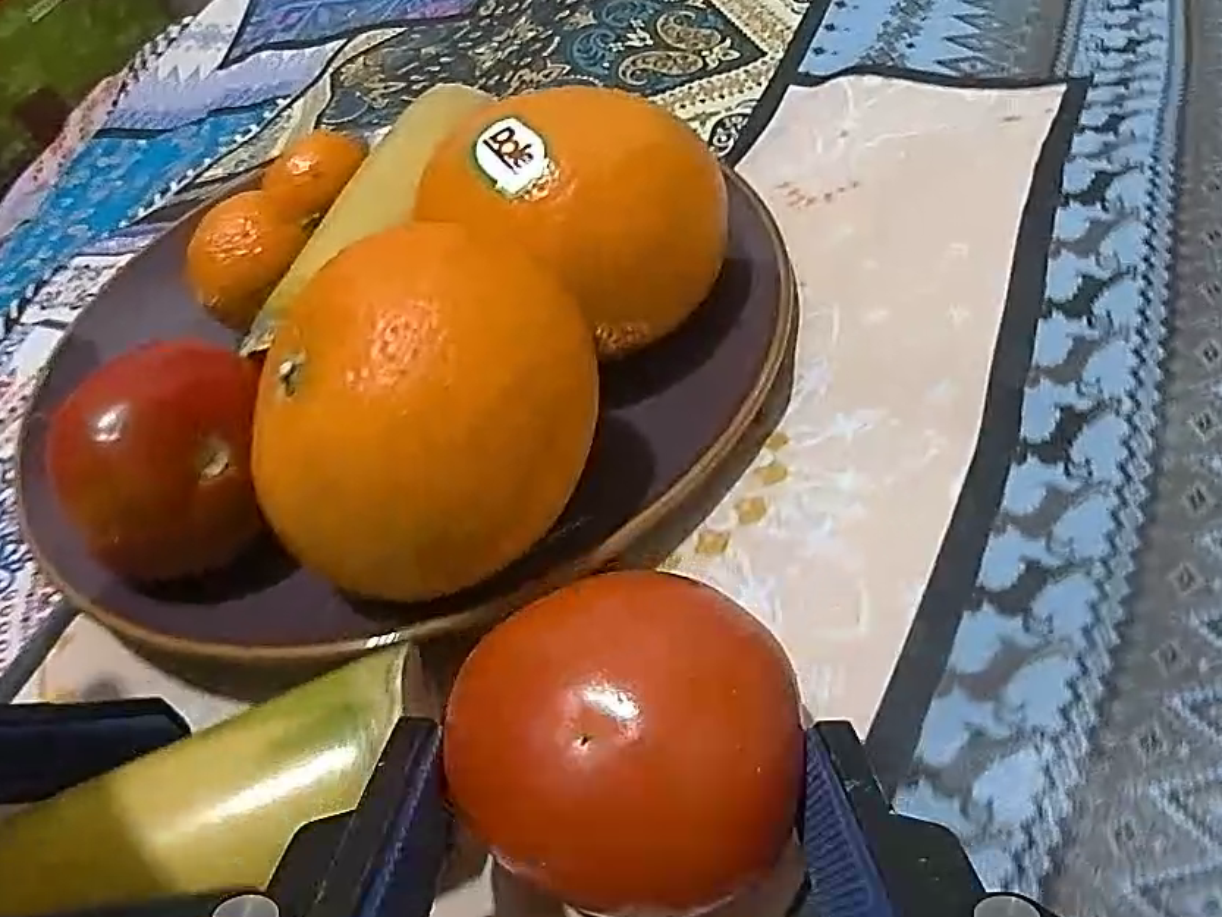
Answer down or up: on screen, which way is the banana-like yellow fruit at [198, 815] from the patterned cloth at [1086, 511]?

down

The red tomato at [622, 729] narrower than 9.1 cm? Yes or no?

Yes.

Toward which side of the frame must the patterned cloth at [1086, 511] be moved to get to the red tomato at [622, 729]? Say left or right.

left

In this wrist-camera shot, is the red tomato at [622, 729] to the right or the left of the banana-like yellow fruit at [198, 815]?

right

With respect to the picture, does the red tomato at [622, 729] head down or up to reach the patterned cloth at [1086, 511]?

up

